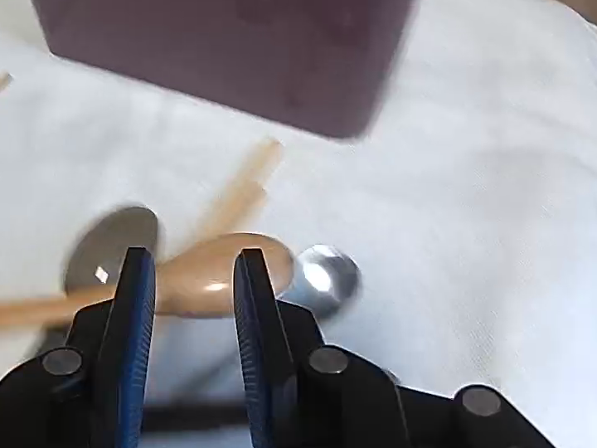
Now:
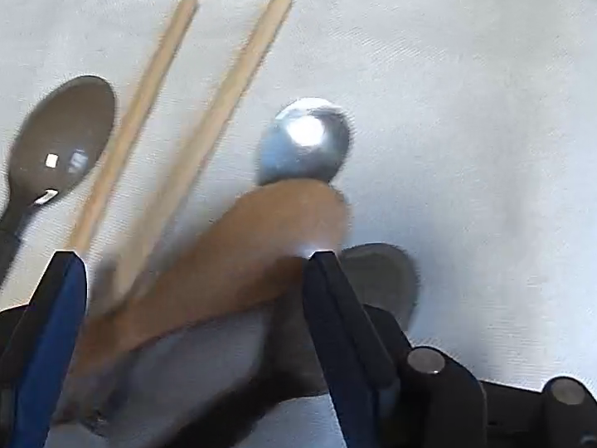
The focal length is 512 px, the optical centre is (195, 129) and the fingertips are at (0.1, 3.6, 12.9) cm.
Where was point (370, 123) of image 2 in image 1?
[375, 270]
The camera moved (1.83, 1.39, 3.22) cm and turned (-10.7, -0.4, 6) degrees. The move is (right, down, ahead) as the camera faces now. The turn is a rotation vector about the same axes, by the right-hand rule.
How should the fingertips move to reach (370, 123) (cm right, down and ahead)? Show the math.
In image 1: (375, 270)
Lens distortion: too large to triangulate
Depth ≈ 16.5 cm
Right of the camera ≈ 5.9 cm
Down from the camera ≈ -0.2 cm
Offset = (right, down, depth) − fingertips = (5.9, -0.2, 16.5) − (0.1, 3.6, 12.9) = (5.8, -3.8, 3.6) cm
Between the fingers? no
